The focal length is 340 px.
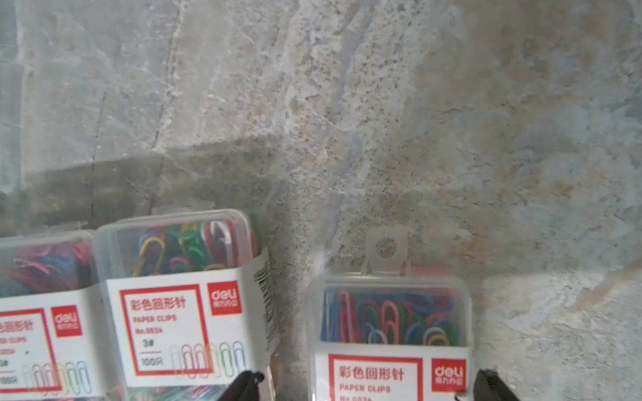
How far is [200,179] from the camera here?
137 mm

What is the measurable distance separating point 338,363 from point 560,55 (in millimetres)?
117

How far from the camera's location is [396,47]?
0.114 m

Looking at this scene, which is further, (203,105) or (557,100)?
(203,105)

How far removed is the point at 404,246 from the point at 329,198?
32 mm

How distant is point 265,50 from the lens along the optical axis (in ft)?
0.411

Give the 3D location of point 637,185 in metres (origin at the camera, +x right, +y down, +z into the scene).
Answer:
(0.105, -0.004, 0.101)

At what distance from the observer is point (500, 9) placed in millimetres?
105

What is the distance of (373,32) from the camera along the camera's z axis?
0.379ft

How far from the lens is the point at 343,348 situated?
106 millimetres

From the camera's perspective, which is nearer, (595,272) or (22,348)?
(595,272)

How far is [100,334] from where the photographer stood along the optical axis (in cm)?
12.6

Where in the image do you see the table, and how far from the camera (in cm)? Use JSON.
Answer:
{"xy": [390, 57], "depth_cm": 11.5}

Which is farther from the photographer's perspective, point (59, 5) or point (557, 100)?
point (59, 5)

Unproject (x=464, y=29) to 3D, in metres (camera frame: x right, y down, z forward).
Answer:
(0.048, -0.053, 0.109)

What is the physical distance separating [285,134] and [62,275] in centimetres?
8.7

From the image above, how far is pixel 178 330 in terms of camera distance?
4.58 inches

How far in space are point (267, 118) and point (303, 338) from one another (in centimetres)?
8.0
